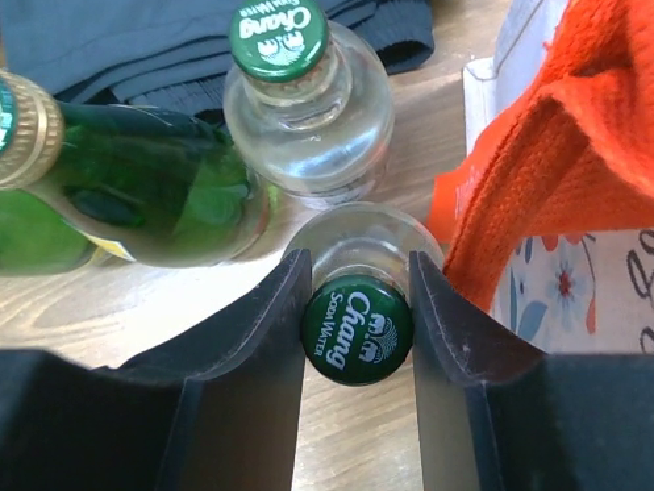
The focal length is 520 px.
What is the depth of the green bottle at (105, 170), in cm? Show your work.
Physical size ≈ 4.6 cm
Opposite edges: (89, 237), (122, 106)
Size in the image = √((122 - 89)² + (237 - 106)²) = 135 px
Distance = focal length × physical size / size in the image = 520 × 4.6 / 135 = 17.7 cm
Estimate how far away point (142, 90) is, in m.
0.27
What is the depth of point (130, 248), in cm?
18.8
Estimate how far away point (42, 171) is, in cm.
12.7
